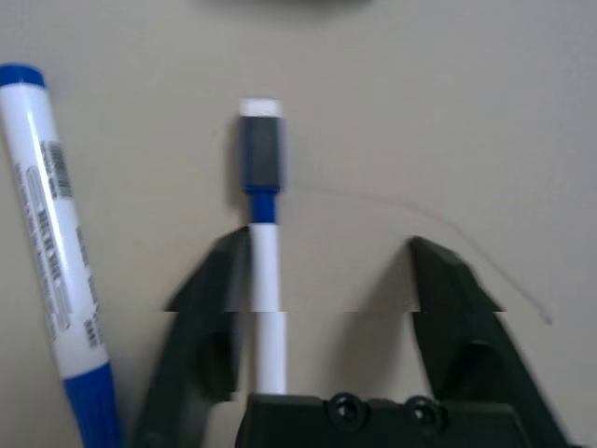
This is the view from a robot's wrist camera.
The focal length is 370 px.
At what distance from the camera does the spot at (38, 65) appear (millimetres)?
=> 130mm
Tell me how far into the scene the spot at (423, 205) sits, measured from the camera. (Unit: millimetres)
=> 134mm
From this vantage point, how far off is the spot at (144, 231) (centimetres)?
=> 13.1cm
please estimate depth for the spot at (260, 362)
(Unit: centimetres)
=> 12.3cm
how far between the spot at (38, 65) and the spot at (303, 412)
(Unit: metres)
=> 0.146m
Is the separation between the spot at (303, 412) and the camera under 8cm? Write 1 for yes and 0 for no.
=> 1
